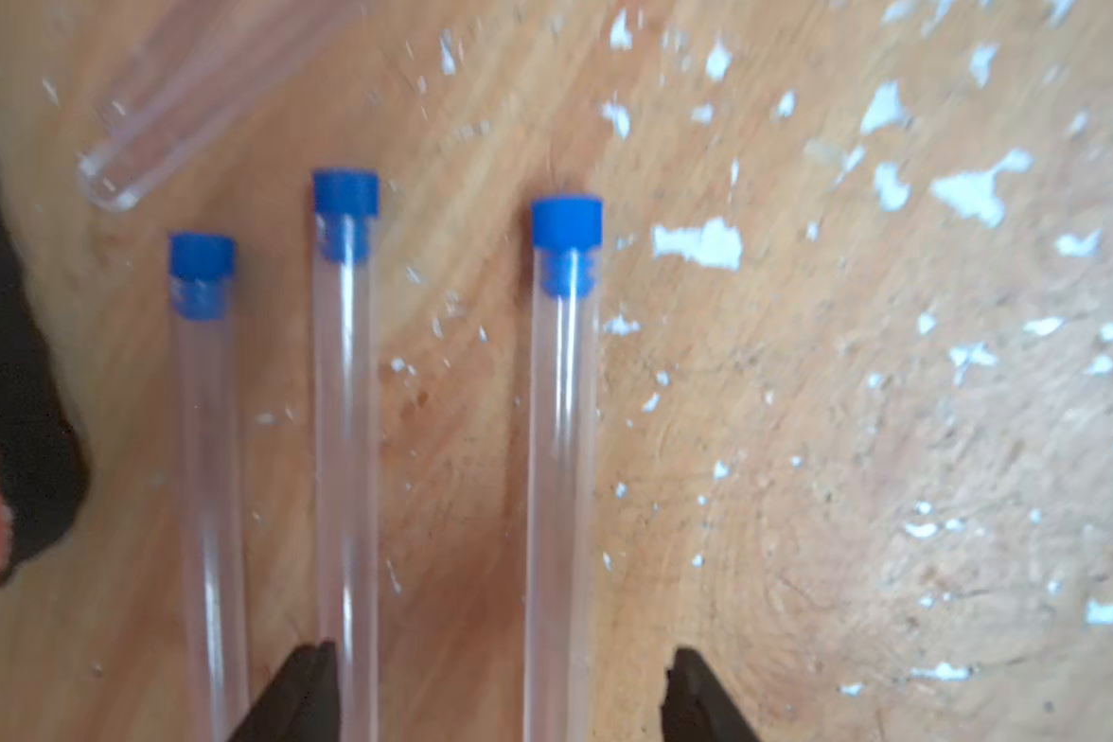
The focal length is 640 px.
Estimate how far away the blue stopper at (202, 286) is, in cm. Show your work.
Real size ≈ 2.1 cm
Edge pixels: (202, 234), (202, 320)
Size in pixels = 320 - 234 = 86 px
Depth = focal length × real size / size in pixels = 640 × 2.1 / 86 = 15.6 cm
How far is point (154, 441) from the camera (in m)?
0.18
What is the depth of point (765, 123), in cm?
13.8
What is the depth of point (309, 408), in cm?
16.8
